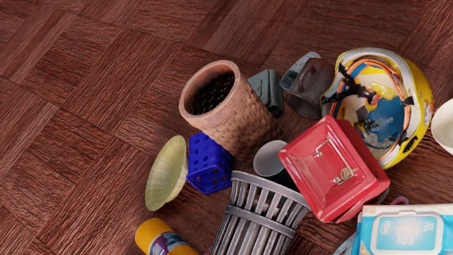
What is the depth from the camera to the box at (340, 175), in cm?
99.2
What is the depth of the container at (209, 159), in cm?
124.7
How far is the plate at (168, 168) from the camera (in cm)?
129.3
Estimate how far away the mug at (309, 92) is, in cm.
119.6
